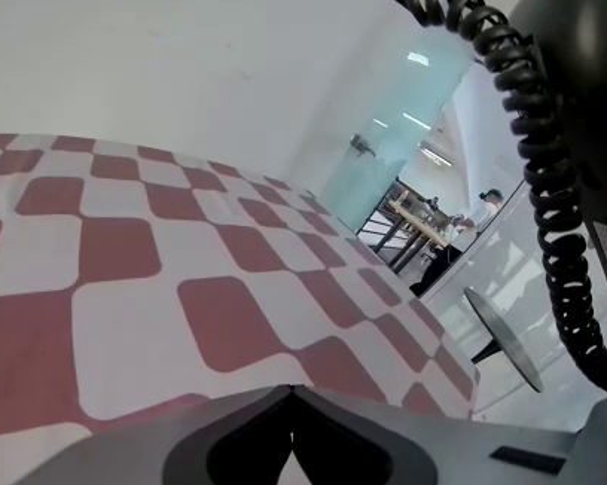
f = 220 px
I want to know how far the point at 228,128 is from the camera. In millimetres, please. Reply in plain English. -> Estimated at 944 mm.
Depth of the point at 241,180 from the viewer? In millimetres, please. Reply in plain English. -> That's 438 mm.
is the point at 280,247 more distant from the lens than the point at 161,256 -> Yes.
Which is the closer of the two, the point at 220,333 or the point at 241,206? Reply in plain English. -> The point at 220,333.
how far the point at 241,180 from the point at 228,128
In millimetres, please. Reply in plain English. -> About 673 mm apart.
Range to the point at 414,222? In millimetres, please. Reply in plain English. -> Close to 2480 mm.
